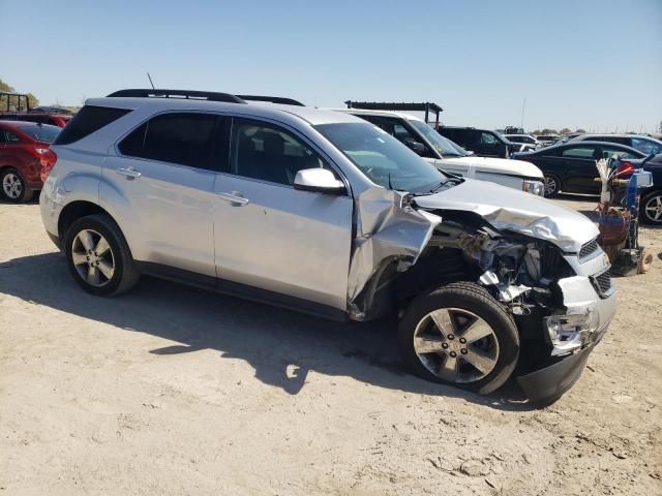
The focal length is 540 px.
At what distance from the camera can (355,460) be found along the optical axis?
2.94 m

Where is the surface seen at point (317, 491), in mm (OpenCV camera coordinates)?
(-70, 1212, 2697)

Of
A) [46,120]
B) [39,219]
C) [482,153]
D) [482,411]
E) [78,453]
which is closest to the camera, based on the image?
[78,453]

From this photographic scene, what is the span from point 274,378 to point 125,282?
1.98 m

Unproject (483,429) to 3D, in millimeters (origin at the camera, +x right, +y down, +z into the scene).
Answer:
(927, 1103, 3293)

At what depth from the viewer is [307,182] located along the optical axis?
3.62 meters

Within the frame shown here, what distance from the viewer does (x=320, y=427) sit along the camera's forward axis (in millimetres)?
3236

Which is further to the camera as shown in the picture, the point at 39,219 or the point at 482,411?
the point at 39,219

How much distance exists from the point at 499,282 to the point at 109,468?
260cm

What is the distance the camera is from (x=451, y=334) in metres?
3.67

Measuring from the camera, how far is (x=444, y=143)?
29.7 feet

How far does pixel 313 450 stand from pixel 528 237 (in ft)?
6.58

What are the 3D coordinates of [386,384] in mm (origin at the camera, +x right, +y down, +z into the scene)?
(386, 956, 3779)

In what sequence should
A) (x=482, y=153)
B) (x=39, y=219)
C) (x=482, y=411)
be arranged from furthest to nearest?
(x=482, y=153)
(x=39, y=219)
(x=482, y=411)

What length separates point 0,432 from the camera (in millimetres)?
3029

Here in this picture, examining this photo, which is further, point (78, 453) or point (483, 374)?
point (483, 374)

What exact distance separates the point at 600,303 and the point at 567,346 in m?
0.40

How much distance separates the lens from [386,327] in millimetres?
4824

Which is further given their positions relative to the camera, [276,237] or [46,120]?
[46,120]

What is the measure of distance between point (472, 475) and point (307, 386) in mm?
1260

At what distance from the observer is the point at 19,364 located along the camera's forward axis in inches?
150

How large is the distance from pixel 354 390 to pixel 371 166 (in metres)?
1.67

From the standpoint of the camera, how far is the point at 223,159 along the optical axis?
171 inches
